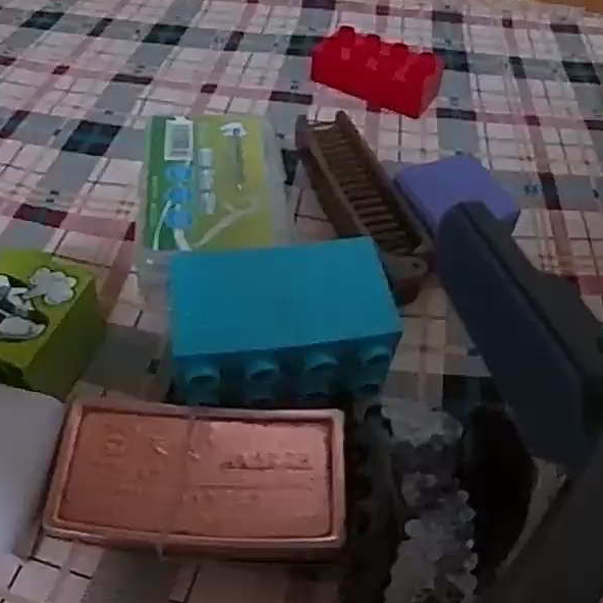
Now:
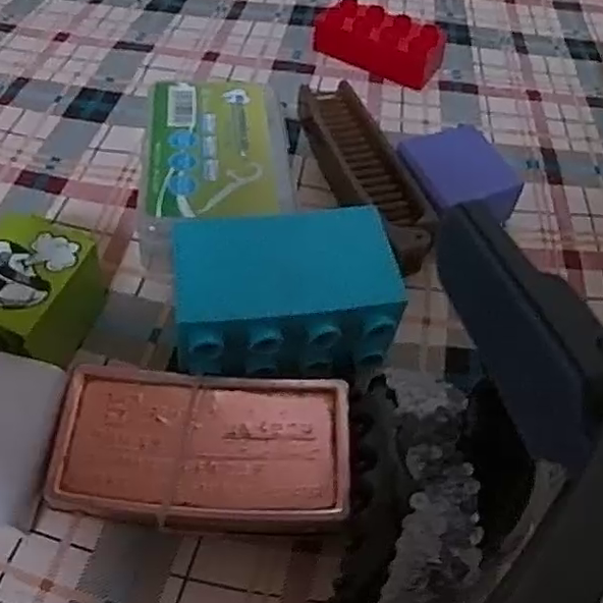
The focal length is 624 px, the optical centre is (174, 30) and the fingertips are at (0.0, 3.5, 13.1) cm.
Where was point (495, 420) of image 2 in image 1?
[492, 444]
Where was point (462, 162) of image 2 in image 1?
[460, 190]
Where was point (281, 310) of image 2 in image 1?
[277, 341]
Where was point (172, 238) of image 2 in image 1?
[169, 271]
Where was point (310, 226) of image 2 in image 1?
[306, 257]
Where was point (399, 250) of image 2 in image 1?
[395, 280]
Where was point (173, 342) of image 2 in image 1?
[171, 374]
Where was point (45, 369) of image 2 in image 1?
[44, 401]
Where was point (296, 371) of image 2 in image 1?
[293, 401]
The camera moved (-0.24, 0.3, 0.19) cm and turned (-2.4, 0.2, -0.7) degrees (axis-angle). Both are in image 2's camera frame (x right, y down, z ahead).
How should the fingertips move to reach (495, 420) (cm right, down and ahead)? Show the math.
In image 1: (492, 444)
Lens distortion: too large to triangulate
Estimated depth ≈ 10.7 cm
Right of the camera ≈ 7.3 cm
Down from the camera ≈ 8.8 cm
From the fingertips = (right, down, depth) - fingertips = (7.3, 8.8, 10.7) - (0.0, 3.5, 13.1) = (7.3, 5.3, -2.4) cm
Between the fingers? no
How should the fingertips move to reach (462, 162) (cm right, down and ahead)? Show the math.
In image 1: (460, 190)
Lens distortion: too large to triangulate
Estimated depth ≈ 21.2 cm
Right of the camera ≈ 10.8 cm
Down from the camera ≈ 5.0 cm
From the fingertips = (right, down, depth) - fingertips = (10.8, 5.0, 21.2) - (0.0, 3.5, 13.1) = (10.8, 1.5, 8.1) cm
Between the fingers? no
